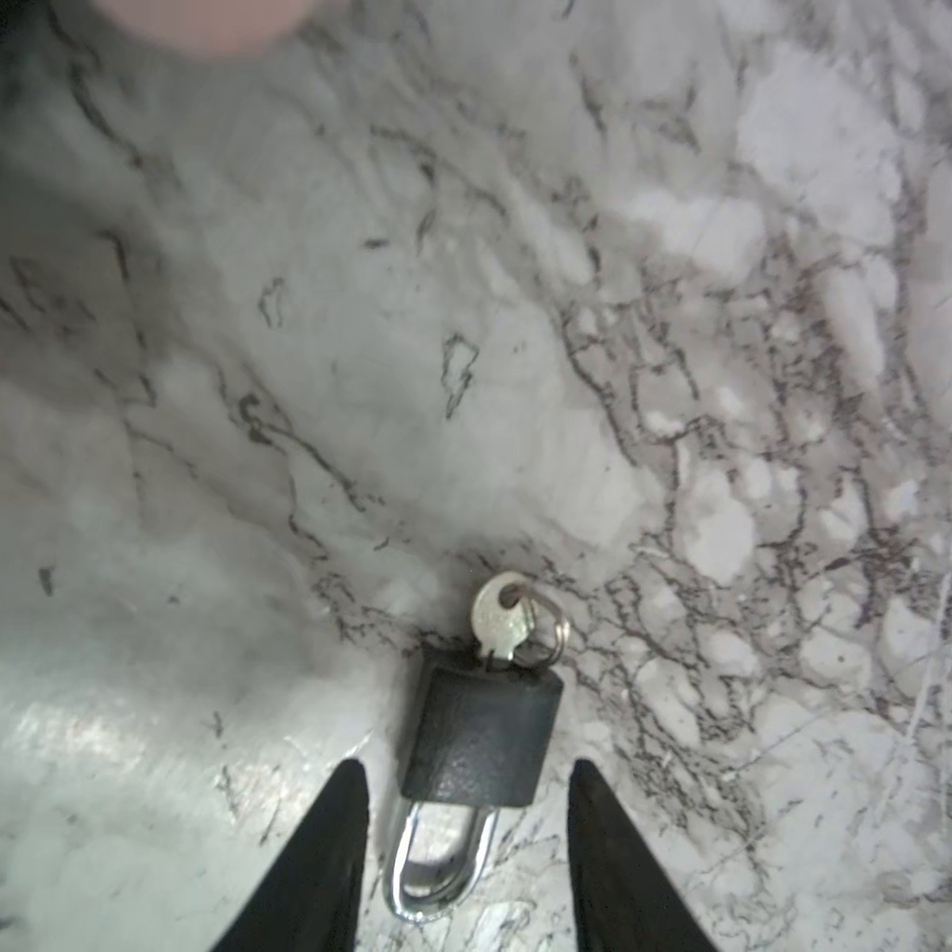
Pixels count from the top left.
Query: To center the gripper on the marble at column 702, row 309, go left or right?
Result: Right, that's it.
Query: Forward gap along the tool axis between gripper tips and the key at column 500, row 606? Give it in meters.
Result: I'd say 0.034m.
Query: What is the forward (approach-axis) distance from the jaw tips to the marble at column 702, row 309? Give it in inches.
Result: Roughly 2.9in ahead of the tips.
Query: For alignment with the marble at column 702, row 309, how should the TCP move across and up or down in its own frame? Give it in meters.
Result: Move the gripper 0.060m right and 0.066m up.
